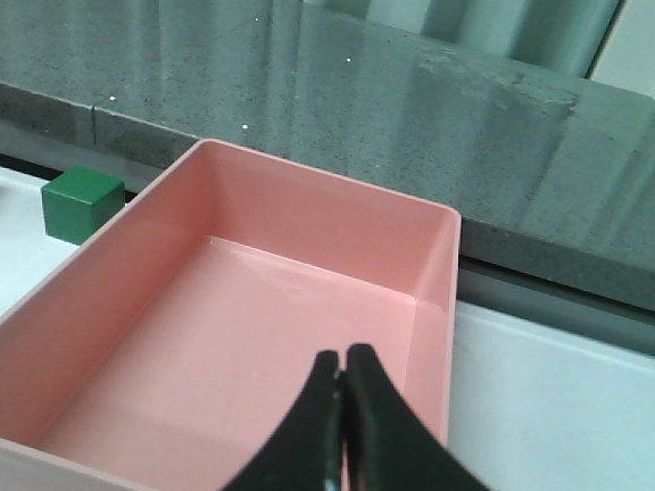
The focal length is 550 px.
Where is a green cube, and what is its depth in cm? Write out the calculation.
Position in the image: (83, 198)
Edges: (46, 229), (106, 175)
Apparent size = sqrt((106 - 46)**2 + (229 - 175)**2) = 81 px
Physical size ~ 7.0 cm
Distance = focal length * physical size / apparent size = 550 * 7.0 / 81 = 47.5 cm
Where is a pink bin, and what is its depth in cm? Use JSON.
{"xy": [151, 364], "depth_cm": 40.8}
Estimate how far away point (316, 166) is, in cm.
52.5
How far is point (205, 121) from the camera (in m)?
0.547
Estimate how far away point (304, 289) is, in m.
0.512
